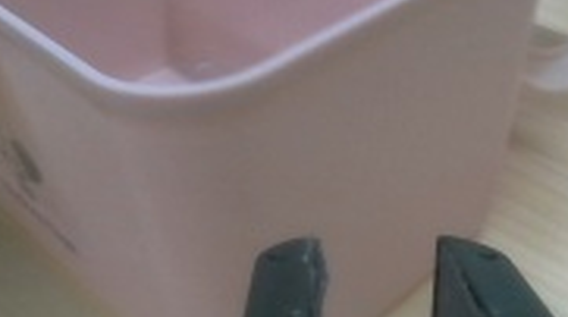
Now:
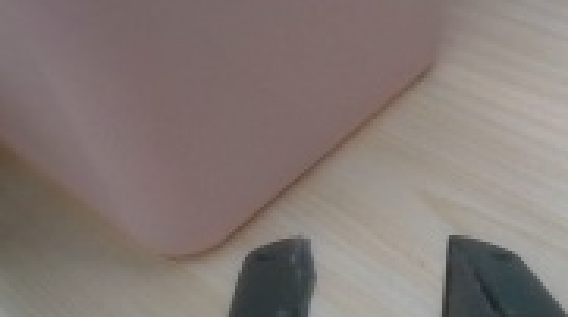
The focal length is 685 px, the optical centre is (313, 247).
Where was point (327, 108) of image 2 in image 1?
[387, 276]
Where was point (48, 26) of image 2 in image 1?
[169, 226]
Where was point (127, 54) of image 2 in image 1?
[234, 251]
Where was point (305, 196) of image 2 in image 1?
out of view
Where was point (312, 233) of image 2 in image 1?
out of view
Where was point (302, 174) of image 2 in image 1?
out of view
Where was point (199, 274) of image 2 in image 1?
out of view
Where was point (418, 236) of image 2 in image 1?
out of view
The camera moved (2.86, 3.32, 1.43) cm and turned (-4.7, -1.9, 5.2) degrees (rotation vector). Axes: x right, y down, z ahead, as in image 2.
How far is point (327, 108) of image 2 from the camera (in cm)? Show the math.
In image 1: (387, 276)
Lens distortion: small
With the camera's turn undone = (387, 276) rotated by (4.7, 1.9, -5.2) degrees = (410, 212)
Shift in y = 212 - 108 = 104 px
Pixels from centre = 212 - 247 = -35 px
Depth = (focal length * move down - pixels from centre * move ahead) / shift = (685 * 3.32 - (-35) * 1.43) / 104 = (2274.2 - (-50.05)) / 104 = 2324.25 / 104 = 22.3 cm
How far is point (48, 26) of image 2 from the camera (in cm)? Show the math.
In image 1: (169, 226)
Lens distortion: small
With the camera's turn undone = (169, 226) rotated by (4.7, 1.9, -5.2) degrees = (188, 182)
Shift in y = 182 - 26 = 156 px
Pixels from centre = 182 - 247 = -65 px
Depth = (focal length * move down - pixels from centre * move ahead) / shift = (685 * 3.32 - (-65) * 1.43) / 156 = (2274.2 - (-92.95)) / 156 = 2367.15 / 156 = 15.2 cm
